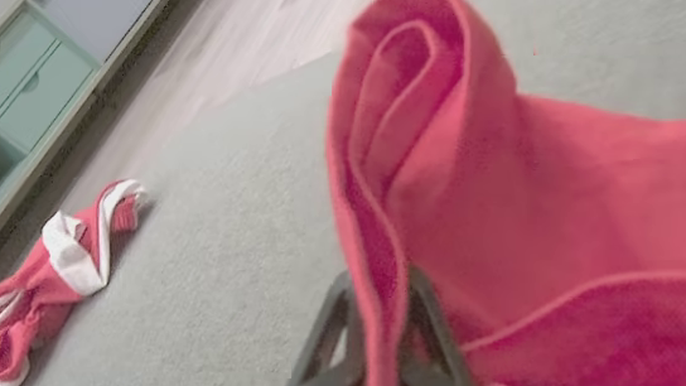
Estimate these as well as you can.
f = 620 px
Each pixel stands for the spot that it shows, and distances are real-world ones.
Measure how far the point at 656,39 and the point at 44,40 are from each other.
Somewhere around 2.348 meters.
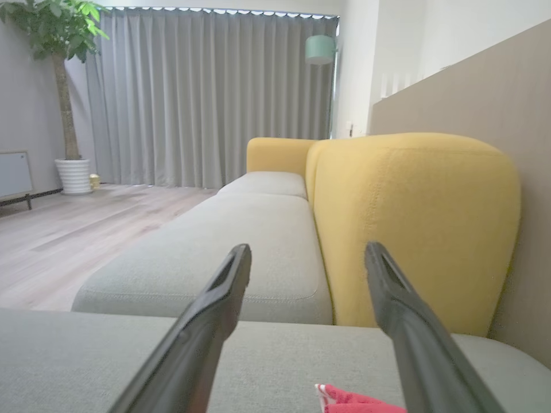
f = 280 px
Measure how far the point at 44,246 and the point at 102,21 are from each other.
Somewhere around 3.119 meters.
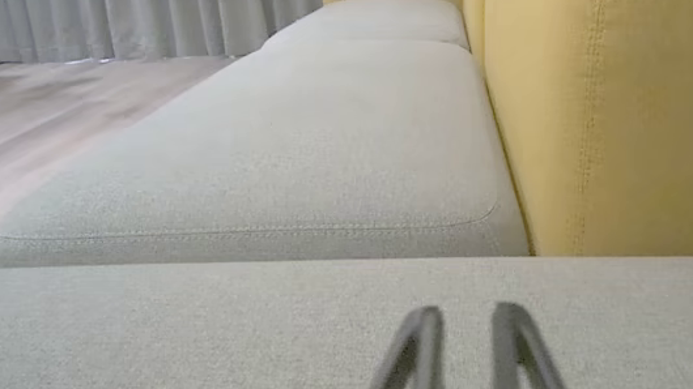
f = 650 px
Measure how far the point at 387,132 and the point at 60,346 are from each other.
Somewhere around 0.507 meters.
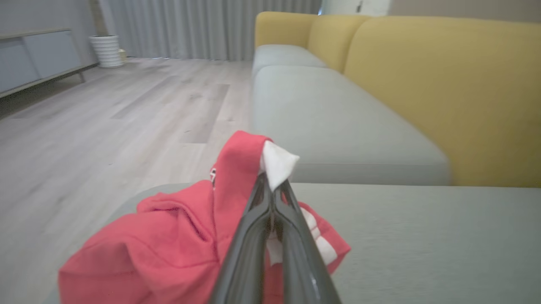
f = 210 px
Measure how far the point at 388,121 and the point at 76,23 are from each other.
Somewhere around 3.369 meters.
